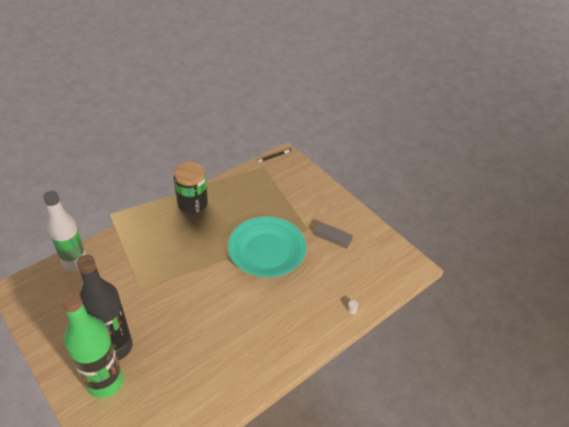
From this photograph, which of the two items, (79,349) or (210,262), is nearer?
(79,349)

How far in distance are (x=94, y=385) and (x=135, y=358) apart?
0.398 feet

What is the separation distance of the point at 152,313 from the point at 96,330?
0.278m

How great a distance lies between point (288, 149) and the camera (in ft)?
5.427

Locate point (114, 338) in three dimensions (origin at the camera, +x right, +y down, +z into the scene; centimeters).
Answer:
(-34.5, 25.4, 110.5)

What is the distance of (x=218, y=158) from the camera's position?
270.1 centimetres

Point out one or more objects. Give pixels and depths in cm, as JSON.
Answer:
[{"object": "bottle", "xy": [63, 232], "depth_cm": 121.8}, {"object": "jar", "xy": [190, 187], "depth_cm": 138.8}]

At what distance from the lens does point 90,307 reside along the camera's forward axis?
1.021 meters

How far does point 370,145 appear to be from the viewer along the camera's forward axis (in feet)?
9.307

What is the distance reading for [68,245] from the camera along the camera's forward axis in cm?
124.8

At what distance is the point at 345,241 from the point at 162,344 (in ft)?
1.703

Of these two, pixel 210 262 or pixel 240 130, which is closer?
pixel 210 262

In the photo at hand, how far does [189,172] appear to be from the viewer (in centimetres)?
140.0

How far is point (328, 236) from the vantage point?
141.3cm

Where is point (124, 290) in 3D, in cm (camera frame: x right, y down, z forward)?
(-38.0, 18.2, 128.9)

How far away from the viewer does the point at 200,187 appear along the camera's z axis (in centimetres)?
140.3

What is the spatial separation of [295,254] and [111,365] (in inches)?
20.50

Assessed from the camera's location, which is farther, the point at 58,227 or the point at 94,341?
the point at 58,227
